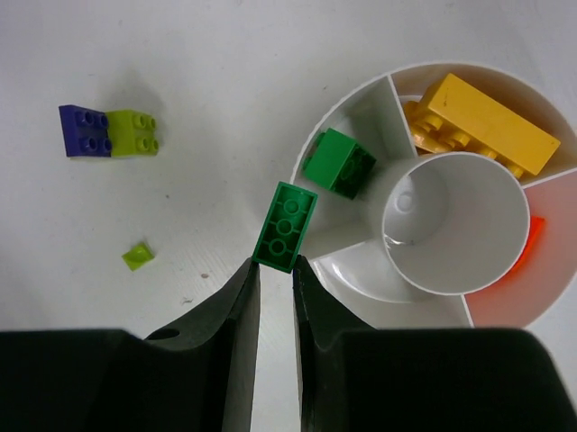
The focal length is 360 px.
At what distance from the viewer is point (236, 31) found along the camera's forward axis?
0.260 metres

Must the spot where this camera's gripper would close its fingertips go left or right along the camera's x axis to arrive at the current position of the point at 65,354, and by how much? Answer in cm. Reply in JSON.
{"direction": "left", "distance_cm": 1.6}

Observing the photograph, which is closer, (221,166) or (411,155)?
(411,155)

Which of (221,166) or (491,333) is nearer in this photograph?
(491,333)

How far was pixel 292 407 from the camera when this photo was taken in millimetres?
301

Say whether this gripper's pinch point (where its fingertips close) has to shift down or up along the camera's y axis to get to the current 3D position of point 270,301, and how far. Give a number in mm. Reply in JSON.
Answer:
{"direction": "down", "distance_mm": 48}

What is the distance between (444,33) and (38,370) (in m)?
0.291

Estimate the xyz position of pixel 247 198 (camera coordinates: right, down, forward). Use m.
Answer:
(-0.033, -0.016, 0.278)

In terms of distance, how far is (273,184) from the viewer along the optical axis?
0.274m

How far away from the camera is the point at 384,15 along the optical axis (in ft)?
0.820

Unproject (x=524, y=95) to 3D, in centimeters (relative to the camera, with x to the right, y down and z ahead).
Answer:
(11.2, -5.9, 16.8)

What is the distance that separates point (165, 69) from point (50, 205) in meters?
0.149

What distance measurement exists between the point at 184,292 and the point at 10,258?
0.514 ft

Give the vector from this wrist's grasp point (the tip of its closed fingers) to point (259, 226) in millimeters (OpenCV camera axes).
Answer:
(-19, -13, 131)

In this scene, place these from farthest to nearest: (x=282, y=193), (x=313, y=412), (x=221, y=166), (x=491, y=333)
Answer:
(x=221, y=166), (x=282, y=193), (x=313, y=412), (x=491, y=333)

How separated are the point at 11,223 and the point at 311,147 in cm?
27.1

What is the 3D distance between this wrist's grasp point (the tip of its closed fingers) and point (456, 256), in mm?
91

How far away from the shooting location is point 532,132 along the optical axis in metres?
0.168

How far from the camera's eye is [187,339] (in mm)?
68

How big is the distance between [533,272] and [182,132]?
25.0 cm

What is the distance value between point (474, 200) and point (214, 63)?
20.4 cm

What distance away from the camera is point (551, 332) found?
272 mm

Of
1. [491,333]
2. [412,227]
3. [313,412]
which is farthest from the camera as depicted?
[412,227]

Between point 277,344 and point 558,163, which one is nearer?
point 558,163

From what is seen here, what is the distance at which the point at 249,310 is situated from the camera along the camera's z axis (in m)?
0.104

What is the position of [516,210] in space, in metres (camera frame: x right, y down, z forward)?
(0.097, -0.004, 0.151)

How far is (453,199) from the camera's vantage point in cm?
20.8
